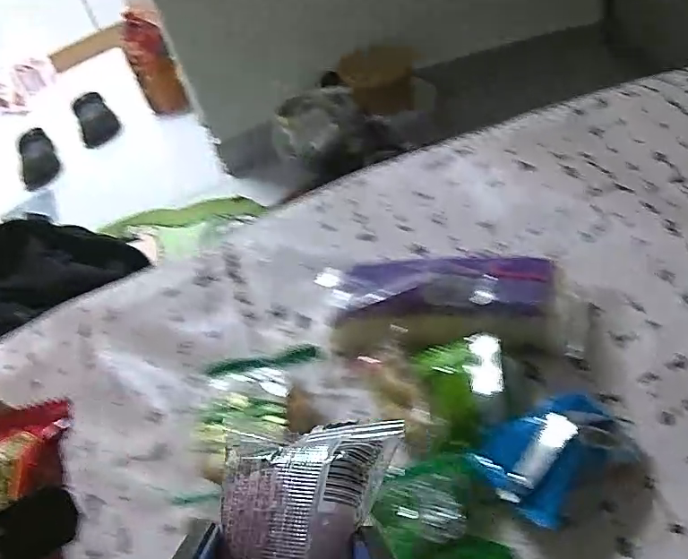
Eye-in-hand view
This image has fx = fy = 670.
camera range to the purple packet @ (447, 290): 290 mm
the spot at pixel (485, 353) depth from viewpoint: 264 mm
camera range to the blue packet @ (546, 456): 224 mm
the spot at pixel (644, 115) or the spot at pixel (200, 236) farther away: The spot at pixel (200, 236)
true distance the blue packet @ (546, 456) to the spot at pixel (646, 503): 48 mm
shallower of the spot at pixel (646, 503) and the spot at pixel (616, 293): The spot at pixel (646, 503)
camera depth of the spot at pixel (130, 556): 269 mm
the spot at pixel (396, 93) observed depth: 1216 mm
